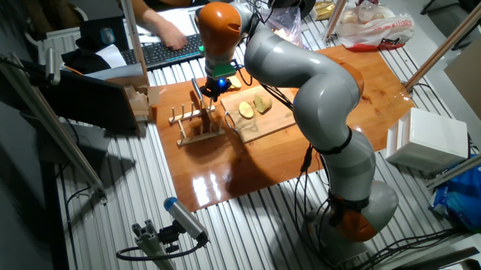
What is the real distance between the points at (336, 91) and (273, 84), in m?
0.182
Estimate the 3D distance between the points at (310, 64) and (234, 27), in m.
0.254
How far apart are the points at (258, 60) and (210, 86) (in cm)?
37.2
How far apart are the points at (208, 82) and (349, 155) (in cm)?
57.5
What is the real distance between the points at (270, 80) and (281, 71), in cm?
4.0
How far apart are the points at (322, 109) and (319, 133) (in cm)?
6.1
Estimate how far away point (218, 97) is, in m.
1.324
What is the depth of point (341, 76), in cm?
83.7
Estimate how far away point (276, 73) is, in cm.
89.8
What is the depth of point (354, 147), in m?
0.870
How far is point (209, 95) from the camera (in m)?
1.284
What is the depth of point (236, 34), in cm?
100.3
